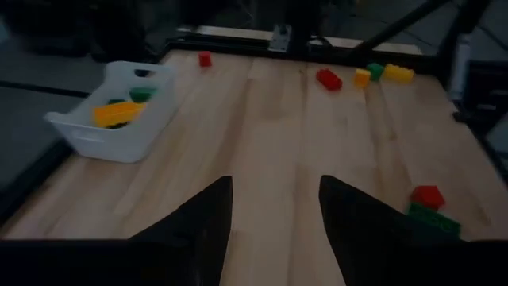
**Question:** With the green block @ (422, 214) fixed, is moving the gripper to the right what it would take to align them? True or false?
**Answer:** true

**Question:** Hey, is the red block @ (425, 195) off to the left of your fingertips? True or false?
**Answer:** false

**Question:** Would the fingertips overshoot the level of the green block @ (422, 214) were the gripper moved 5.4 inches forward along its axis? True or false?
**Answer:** false

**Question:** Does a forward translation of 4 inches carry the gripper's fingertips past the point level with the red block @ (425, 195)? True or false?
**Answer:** false

